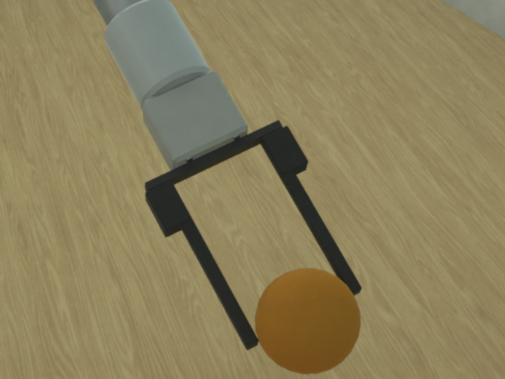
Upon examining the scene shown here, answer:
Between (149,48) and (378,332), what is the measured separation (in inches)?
69.47

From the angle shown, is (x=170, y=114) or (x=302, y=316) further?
(x=170, y=114)

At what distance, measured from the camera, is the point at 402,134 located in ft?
10.606

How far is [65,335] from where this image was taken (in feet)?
7.993

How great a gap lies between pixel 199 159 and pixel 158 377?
5.249ft

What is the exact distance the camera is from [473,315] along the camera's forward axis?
8.375 feet

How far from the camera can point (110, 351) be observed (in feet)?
7.865

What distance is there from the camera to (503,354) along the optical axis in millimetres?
2442

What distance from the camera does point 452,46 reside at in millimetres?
3744

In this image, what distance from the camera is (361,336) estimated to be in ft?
8.115

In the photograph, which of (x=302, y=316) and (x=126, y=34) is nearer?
(x=302, y=316)

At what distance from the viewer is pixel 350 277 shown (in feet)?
2.516

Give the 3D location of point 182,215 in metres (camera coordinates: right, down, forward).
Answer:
(-0.044, 0.017, 0.774)

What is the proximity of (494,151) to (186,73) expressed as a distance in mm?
2472

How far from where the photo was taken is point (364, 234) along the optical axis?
2.805 meters

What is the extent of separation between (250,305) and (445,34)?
5.203ft

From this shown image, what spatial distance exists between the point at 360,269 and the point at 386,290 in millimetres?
89

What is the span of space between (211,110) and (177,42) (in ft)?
0.167

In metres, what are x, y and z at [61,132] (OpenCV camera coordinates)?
(-0.492, -0.148, 3.163)

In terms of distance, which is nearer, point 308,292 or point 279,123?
point 308,292

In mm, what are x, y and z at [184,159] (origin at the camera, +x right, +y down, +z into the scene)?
(-44, -19, 782)
